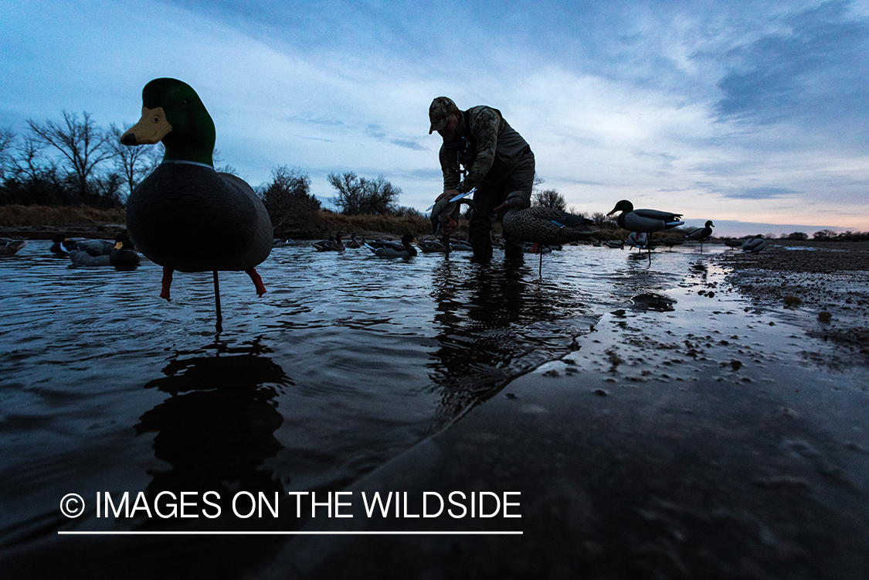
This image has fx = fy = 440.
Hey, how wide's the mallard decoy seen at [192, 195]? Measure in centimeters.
16.7 centimeters
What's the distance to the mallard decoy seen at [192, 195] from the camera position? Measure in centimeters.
59.3 centimeters
